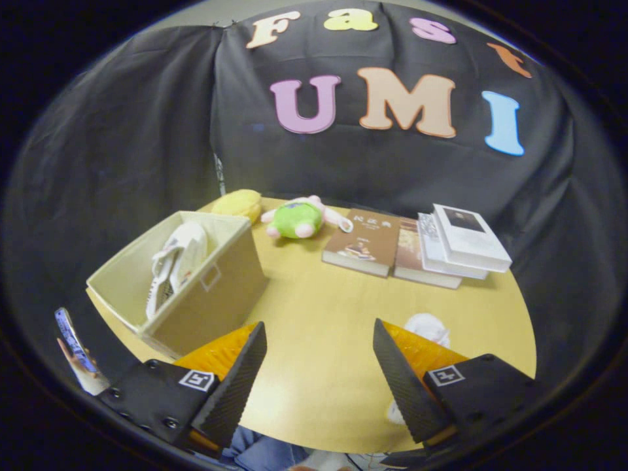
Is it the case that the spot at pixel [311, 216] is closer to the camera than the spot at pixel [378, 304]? no
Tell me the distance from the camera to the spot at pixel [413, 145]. approx. 674 mm
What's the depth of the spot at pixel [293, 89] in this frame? approx. 694 mm
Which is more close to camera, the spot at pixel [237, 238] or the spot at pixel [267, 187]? the spot at pixel [237, 238]
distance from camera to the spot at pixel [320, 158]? approx. 840 mm
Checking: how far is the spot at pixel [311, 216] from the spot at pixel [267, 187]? approx. 556 mm
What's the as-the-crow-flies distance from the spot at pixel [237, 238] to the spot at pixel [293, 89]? approx. 795 mm
